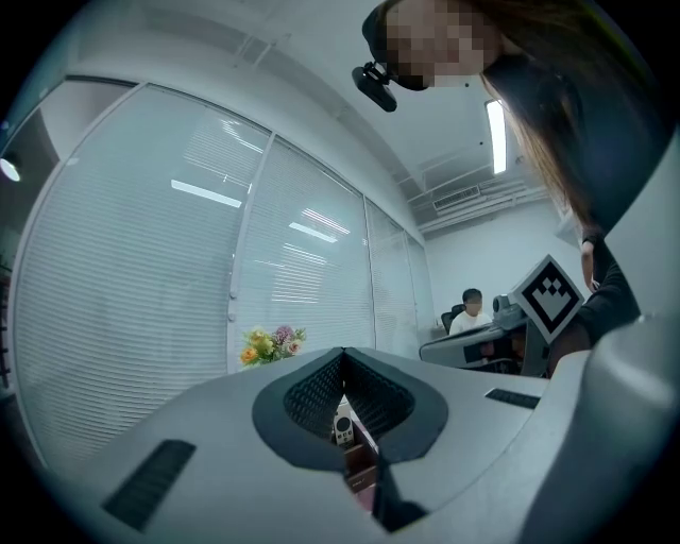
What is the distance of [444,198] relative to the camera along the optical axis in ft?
8.49

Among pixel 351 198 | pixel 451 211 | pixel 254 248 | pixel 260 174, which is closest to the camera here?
pixel 254 248

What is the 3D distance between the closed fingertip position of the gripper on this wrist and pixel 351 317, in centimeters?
106.0

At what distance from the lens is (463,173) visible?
2313 millimetres

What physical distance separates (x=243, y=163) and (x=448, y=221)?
3.38m

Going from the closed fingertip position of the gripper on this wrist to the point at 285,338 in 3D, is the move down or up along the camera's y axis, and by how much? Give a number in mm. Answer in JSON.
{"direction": "down", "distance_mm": 186}

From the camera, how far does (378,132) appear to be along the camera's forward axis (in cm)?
179.9

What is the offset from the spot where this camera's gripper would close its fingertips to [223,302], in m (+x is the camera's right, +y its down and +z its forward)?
(-0.514, 0.077, 0.484)

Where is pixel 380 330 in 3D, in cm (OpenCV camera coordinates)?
(35.6, 53.4, 137.5)

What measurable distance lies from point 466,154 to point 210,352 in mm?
3791

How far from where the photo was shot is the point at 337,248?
1.18 m

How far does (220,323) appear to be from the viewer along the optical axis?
1.857 ft

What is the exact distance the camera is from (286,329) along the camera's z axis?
0.56m

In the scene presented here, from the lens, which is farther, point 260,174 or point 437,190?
point 437,190

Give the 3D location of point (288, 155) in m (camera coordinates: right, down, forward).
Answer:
(-0.393, -0.866, 1.008)

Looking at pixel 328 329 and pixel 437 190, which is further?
pixel 437 190

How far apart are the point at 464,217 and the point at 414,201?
1.06m

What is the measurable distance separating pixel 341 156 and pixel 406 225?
1.56 meters

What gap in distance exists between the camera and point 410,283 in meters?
2.13

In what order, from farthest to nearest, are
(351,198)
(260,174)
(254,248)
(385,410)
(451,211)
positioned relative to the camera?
(451,211) → (351,198) → (260,174) → (254,248) → (385,410)

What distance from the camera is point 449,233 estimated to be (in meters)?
2.91

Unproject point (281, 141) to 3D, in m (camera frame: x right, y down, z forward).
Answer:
(-0.455, -0.984, 0.973)

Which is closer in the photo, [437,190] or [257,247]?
[257,247]

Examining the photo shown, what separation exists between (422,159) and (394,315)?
2526 millimetres

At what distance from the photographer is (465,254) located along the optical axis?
2635 mm

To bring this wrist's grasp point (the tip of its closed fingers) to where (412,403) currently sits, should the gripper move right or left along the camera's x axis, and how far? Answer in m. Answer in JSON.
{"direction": "right", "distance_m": 0.020}

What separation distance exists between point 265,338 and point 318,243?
0.69 metres
